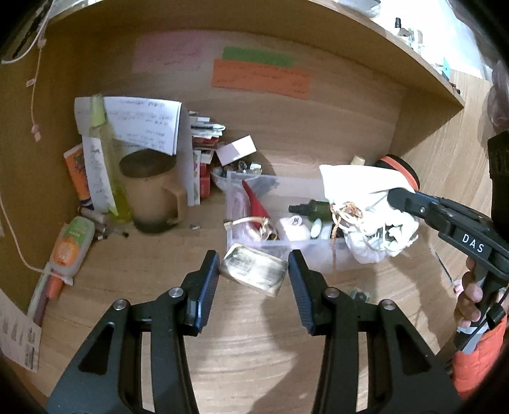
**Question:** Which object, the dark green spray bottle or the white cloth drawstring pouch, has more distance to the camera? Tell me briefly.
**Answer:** That's the dark green spray bottle.

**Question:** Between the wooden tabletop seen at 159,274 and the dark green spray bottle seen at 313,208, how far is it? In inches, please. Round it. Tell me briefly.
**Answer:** roughly 11 inches

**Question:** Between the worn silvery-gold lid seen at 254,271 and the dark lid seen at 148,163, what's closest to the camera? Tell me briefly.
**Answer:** That's the worn silvery-gold lid.

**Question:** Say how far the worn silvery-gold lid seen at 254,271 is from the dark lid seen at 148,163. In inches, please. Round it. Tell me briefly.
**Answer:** About 8 inches apart.

